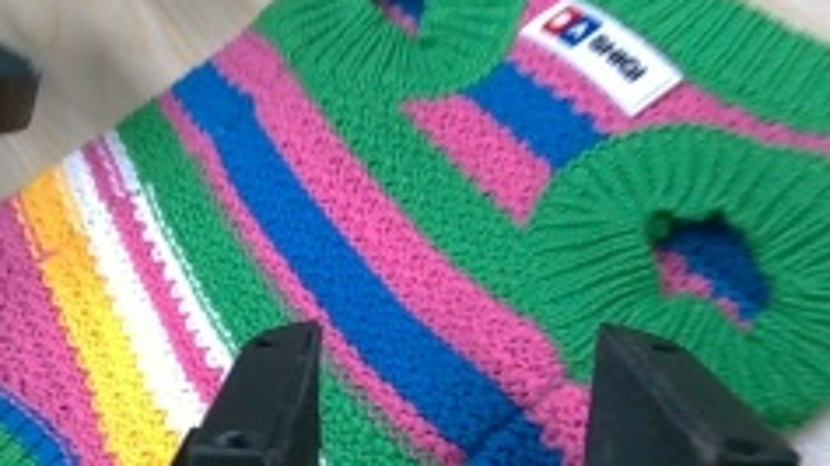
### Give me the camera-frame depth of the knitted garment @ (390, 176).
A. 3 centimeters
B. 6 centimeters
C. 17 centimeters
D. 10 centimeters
C.

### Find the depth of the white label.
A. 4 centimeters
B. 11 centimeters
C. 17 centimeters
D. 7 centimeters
C.

